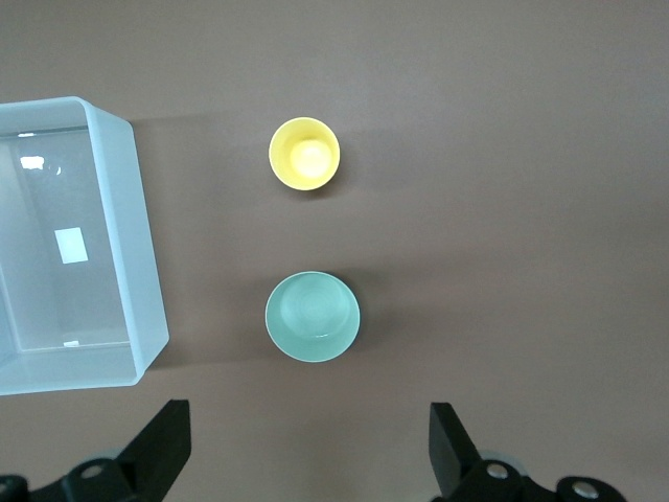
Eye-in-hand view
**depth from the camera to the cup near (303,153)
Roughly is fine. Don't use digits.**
five hundred eleven millimetres

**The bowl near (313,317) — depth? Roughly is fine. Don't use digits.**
five hundred fifty-six millimetres

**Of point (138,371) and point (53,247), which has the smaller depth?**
point (138,371)

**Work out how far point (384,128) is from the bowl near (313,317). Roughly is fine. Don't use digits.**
two hundred sixty-six millimetres

